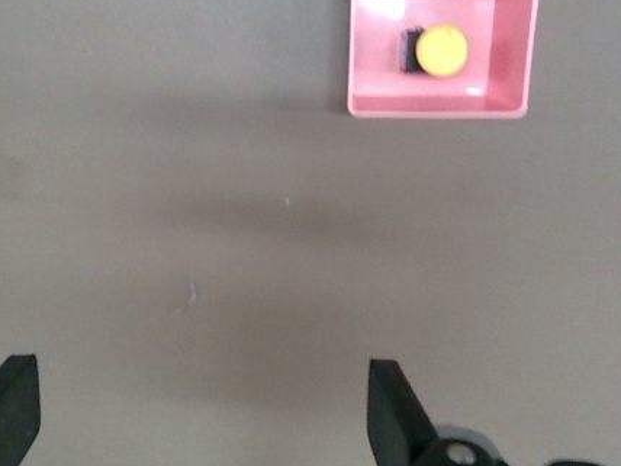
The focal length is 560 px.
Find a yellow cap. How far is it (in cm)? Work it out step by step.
Pixel: (440, 47)
Edge pixels: (441, 25), (441, 76)
Apparent size = 76 - 25 = 51 px
True size ≈ 3.9 cm
Depth = focal length × true size / apparent size = 560 × 3.9 / 51 = 42.8 cm
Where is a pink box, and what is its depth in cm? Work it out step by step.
Pixel: (492, 7)
Edge pixels: (350, 47), (531, 47)
Apparent size = 531 - 350 = 181 px
True size ≈ 15.0 cm
Depth = focal length × true size / apparent size = 560 × 15.0 / 181 = 46.4 cm
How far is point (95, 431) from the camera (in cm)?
63.5
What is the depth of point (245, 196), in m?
0.56
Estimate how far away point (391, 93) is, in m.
0.52
